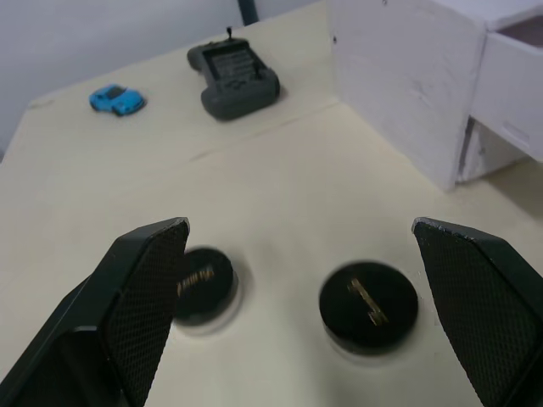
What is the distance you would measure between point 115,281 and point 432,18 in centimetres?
21.8

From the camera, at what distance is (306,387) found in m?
0.171

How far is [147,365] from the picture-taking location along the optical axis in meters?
0.071

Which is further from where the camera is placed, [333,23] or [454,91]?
[333,23]

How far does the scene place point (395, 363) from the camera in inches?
6.66

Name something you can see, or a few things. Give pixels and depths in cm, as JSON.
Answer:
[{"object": "dark controller", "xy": [235, 78], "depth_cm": 39.4}, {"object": "blue toy car", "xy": [115, 99], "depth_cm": 46.0}]

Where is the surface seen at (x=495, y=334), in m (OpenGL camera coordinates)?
(0.045, -0.027, -0.066)

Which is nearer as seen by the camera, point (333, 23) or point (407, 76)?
point (407, 76)

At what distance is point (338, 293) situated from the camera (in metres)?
0.183

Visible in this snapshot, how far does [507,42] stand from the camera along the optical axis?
161 mm

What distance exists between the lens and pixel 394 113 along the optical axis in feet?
0.899

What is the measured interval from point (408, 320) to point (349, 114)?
0.786 feet

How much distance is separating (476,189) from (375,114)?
0.362 feet

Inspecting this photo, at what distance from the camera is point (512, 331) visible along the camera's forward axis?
2.42 inches

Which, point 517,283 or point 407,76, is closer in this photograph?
point 517,283

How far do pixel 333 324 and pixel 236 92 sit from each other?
28.4cm

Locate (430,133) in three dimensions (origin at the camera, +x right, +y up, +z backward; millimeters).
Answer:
(115, 48, -237)

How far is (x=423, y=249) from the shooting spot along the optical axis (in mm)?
96
